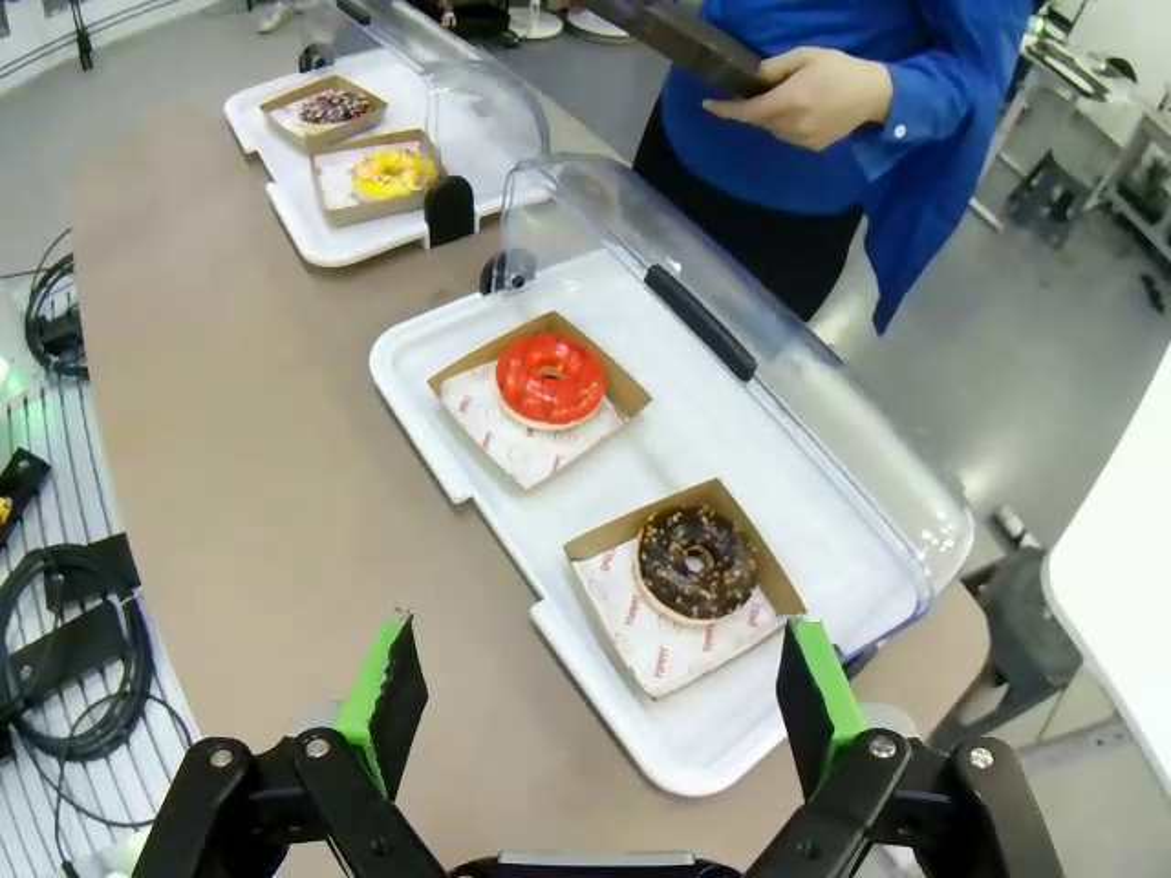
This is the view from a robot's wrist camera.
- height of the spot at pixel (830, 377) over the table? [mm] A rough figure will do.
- Approx. 187 mm
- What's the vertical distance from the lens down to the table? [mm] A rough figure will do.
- Approx. 464 mm
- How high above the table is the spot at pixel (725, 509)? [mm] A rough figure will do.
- Approx. 32 mm
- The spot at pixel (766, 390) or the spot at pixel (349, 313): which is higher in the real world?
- The spot at pixel (766, 390)
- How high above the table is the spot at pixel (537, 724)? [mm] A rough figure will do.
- Approx. 0 mm
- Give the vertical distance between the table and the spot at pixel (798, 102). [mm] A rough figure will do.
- Approx. 272 mm
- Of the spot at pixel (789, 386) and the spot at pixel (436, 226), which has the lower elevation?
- The spot at pixel (436, 226)
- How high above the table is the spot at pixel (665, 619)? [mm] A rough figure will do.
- Approx. 16 mm
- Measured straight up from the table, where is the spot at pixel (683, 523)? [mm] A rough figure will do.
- Approx. 38 mm
